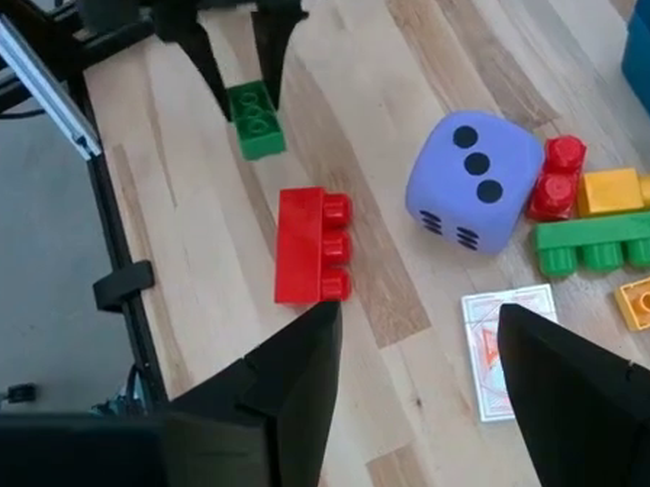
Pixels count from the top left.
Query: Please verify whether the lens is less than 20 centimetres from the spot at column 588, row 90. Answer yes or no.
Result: no
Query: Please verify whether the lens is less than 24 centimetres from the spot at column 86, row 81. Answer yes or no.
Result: no
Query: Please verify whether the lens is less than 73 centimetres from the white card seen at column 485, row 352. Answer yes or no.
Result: yes
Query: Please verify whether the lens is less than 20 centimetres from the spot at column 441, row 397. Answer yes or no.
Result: no
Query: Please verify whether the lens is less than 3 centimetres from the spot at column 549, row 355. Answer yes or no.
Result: no
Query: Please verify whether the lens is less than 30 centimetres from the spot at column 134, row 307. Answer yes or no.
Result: no
